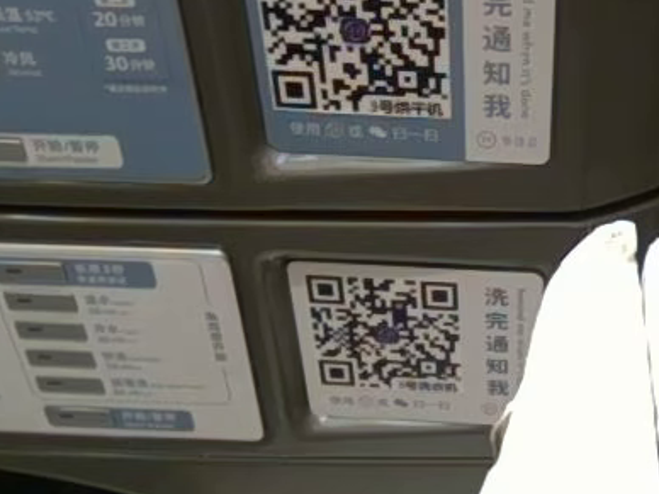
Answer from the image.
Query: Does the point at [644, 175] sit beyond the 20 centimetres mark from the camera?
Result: yep
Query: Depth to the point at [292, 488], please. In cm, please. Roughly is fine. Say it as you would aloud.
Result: fifty-two centimetres
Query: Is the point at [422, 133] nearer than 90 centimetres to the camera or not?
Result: yep
